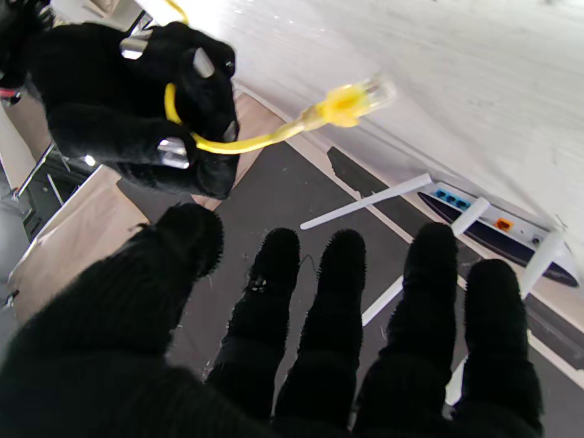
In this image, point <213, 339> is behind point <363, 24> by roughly 21 inches.
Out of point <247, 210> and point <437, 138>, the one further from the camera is point <247, 210>.
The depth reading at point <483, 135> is 10 inches.
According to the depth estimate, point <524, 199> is 12 inches from the camera.
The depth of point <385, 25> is 9 inches.
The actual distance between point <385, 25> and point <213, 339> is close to 29 inches.
